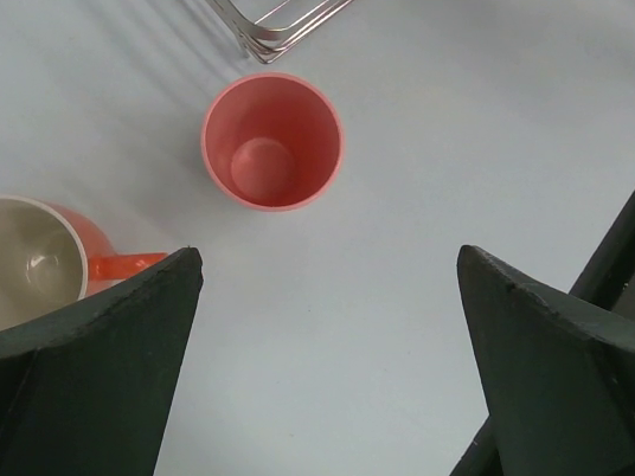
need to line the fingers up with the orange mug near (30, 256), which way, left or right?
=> left
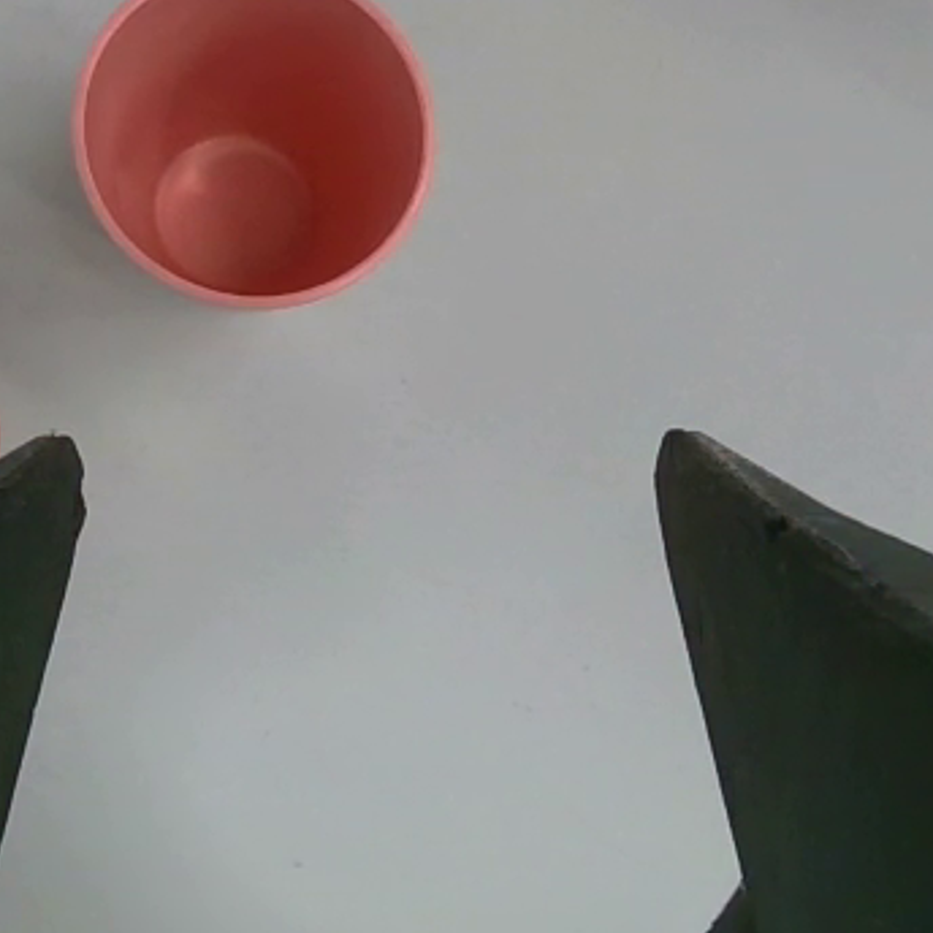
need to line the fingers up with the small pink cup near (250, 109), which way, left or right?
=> left
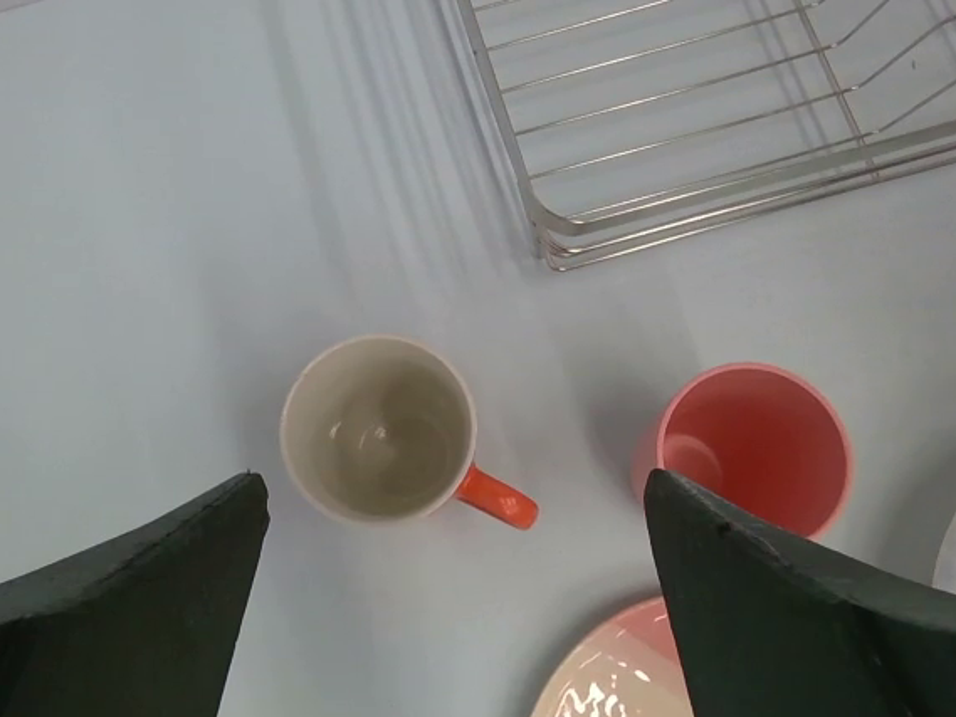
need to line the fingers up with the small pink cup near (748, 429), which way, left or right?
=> right
